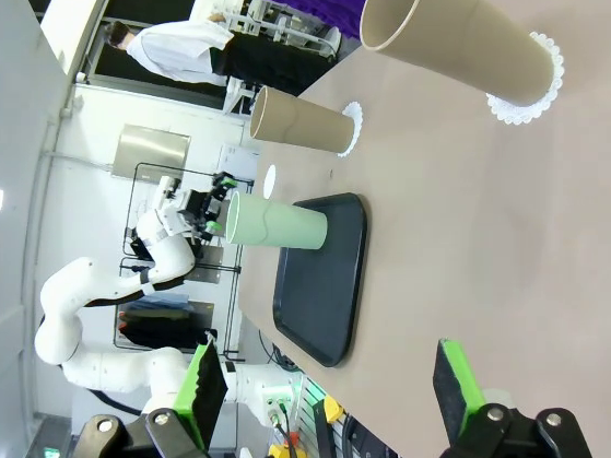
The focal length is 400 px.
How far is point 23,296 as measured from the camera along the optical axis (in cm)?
345.7

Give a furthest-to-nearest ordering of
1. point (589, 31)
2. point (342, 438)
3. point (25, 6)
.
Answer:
point (25, 6) → point (342, 438) → point (589, 31)

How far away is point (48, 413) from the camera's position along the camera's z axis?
3.63 meters

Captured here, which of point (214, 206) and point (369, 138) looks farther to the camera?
point (214, 206)

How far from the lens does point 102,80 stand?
4.06 meters

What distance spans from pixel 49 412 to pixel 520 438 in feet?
16.94

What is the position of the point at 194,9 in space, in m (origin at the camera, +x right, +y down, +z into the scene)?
(-0.961, -1.862, 2.923)

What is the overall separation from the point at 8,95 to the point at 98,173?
1635 mm

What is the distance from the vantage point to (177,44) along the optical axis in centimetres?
223.7

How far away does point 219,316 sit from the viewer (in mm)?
4312

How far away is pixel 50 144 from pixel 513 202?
4618 mm

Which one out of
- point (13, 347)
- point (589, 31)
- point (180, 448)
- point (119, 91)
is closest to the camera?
point (180, 448)

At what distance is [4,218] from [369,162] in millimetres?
3652

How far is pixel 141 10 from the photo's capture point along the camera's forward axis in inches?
159.52

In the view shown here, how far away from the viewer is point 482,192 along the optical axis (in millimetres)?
353

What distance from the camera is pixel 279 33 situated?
3251 mm

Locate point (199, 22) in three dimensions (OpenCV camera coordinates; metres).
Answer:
(-0.680, -1.304, 2.216)

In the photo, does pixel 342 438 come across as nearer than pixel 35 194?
Yes

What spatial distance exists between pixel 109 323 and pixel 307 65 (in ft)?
11.20

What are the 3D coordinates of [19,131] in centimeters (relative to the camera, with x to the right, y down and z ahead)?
(-259.8, -89.2, 285.7)

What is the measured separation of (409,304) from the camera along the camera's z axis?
1.423 ft

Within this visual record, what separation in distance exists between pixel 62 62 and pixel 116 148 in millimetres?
1207

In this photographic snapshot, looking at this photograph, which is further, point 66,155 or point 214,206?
point 66,155
